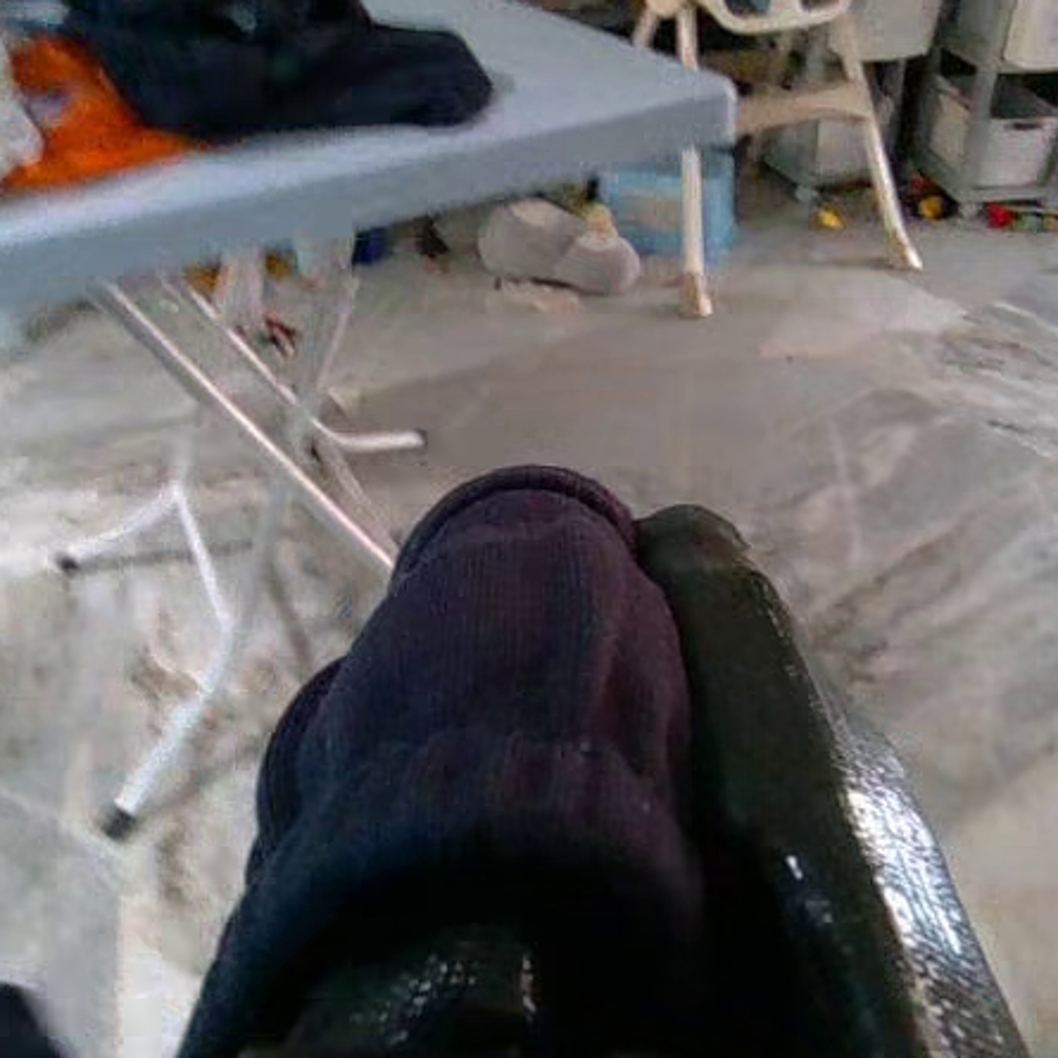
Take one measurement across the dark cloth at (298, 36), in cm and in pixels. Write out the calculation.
True size ≈ 27.4 cm
Edge pixels: (77, 36), (455, 36)
Apparent size = 455 − 77 = 378 px
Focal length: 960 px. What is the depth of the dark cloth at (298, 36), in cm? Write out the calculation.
Distance = focal length × true size / apparent size = 960 × 27.4 / 378 = 69.6 cm
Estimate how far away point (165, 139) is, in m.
0.668
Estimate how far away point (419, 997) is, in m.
0.072
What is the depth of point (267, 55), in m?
0.678
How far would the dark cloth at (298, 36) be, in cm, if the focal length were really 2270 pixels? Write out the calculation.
Distance = focal length × true size / apparent size = 2270 × 27.4 / 378 = 164.5 cm
